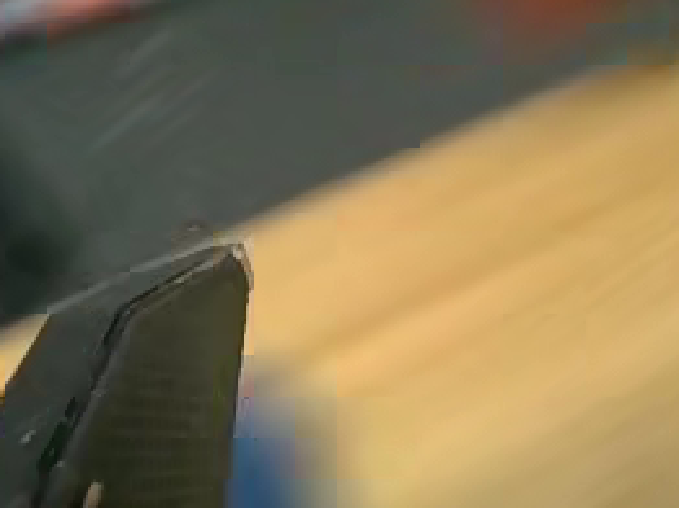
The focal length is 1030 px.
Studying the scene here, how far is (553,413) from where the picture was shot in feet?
0.80

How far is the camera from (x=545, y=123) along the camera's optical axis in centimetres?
28.7

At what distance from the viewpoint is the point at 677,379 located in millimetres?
246

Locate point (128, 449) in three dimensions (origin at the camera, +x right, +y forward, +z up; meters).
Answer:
(-0.015, 0.079, -0.014)

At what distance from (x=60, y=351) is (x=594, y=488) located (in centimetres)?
17.8

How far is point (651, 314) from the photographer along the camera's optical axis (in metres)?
0.26

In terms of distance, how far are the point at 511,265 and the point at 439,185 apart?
3.1cm

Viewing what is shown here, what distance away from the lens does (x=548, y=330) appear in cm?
25.5

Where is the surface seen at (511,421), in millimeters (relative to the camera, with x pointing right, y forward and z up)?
(41, 244, -39)

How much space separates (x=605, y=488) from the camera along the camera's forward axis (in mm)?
235

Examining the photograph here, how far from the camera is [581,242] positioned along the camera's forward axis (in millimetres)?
267

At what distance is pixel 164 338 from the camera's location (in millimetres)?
88

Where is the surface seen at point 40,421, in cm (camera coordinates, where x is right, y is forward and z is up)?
(-2.0, 7.5, -1.1)

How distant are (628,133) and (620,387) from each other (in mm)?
77

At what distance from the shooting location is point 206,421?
9.6cm
